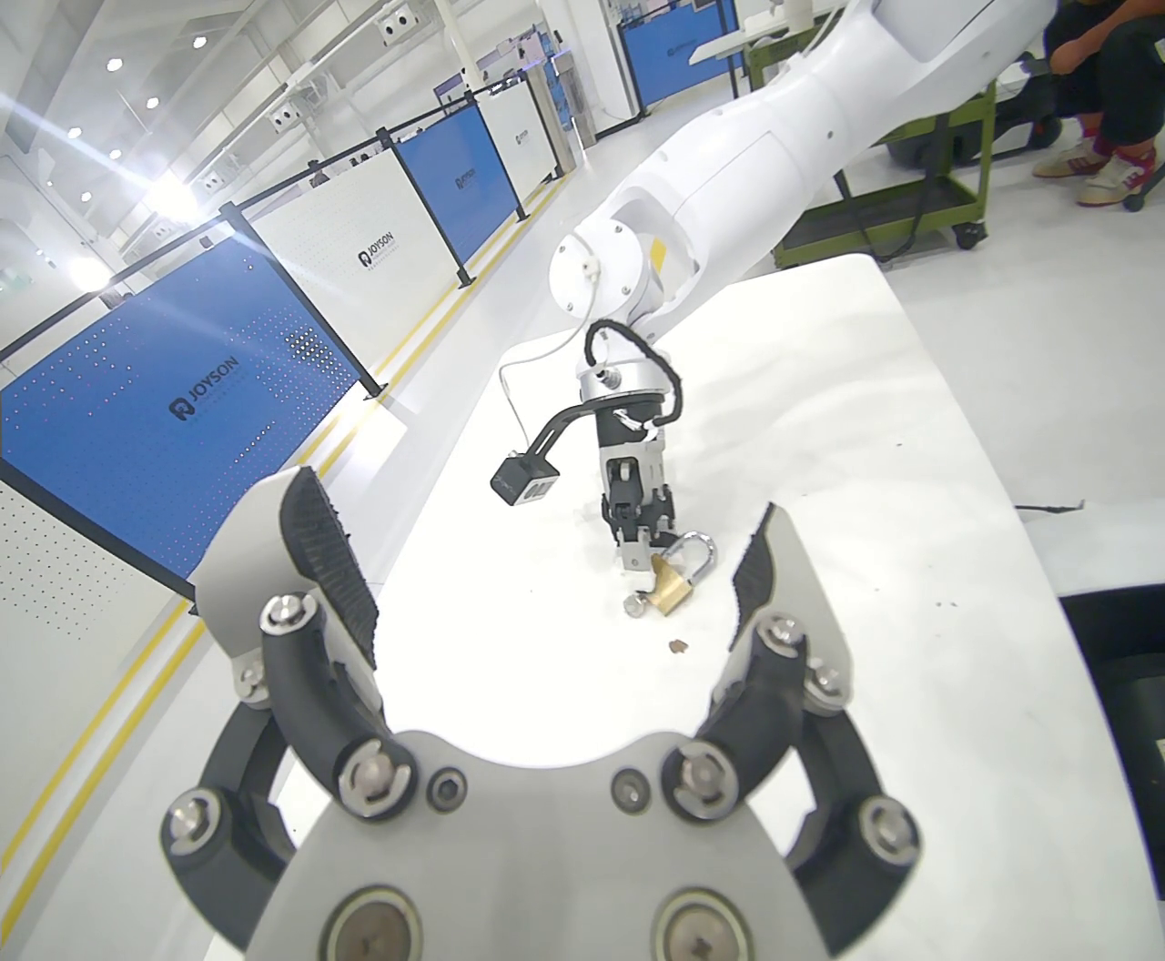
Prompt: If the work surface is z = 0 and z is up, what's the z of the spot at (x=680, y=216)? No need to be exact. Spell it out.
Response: nine inches

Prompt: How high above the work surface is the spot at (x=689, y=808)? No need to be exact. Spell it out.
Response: ten inches

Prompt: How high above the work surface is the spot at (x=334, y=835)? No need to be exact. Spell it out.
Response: eleven inches

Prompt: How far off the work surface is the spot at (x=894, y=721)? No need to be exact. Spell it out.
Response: zero inches

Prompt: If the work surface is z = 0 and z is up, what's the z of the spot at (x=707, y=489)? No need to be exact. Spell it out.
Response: zero inches

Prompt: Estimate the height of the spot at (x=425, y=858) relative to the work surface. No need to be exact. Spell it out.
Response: eleven inches

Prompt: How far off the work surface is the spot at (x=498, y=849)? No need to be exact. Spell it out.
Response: eleven inches

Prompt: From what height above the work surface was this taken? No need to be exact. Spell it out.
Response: thirteen inches

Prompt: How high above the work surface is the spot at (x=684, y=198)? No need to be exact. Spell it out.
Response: nine inches

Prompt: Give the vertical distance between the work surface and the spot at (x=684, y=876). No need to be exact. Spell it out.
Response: eleven inches

